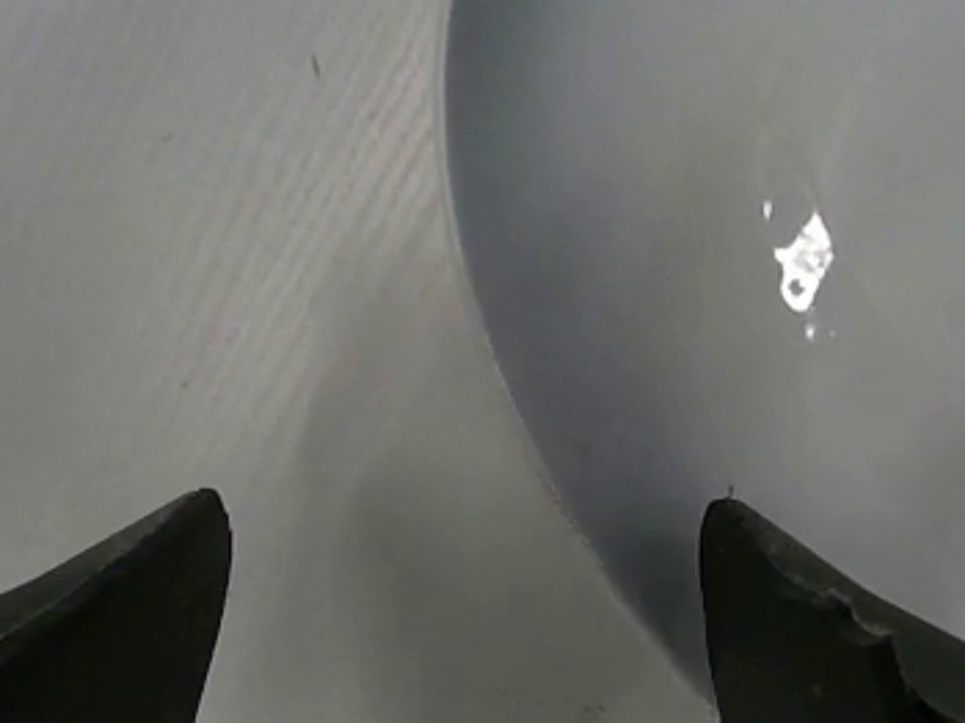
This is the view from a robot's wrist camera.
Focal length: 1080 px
range to the white oval plate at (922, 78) from gripper tips: 9.2 centimetres
